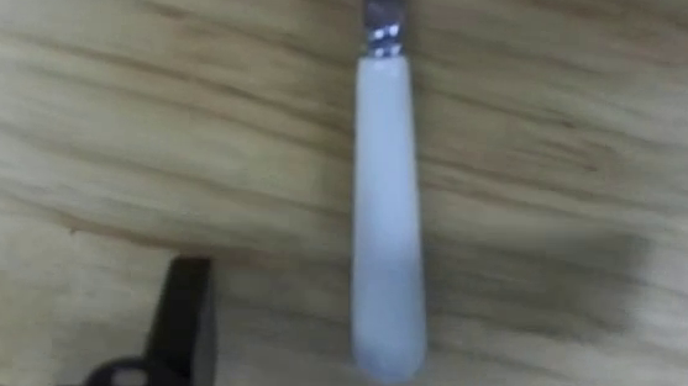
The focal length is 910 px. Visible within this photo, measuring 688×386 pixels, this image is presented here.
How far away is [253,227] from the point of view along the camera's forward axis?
0.528 ft

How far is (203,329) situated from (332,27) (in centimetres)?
5.4

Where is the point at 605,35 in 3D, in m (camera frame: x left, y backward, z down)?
(-0.044, -0.157, -0.027)

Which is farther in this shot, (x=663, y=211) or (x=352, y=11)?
(x=663, y=211)

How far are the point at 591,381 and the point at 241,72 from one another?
9.3cm

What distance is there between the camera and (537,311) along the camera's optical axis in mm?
174

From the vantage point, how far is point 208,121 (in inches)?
6.03

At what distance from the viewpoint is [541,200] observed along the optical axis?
16.6cm

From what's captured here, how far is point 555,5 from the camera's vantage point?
154 millimetres

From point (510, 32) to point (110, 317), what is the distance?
8.7 centimetres

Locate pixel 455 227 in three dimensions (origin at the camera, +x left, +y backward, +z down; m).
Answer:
(-0.020, -0.166, 0.006)

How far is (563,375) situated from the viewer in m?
0.180

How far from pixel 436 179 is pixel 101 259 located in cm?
6.1

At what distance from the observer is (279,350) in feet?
0.560

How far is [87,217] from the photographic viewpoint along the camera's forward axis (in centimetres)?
15.6

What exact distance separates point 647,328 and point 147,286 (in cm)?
9.6

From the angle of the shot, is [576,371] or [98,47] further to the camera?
[576,371]

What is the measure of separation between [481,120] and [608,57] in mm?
24

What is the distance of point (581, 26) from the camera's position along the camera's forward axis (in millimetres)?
156

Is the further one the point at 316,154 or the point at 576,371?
the point at 576,371

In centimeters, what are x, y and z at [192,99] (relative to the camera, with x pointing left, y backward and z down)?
(2.6, -15.1, -1.6)
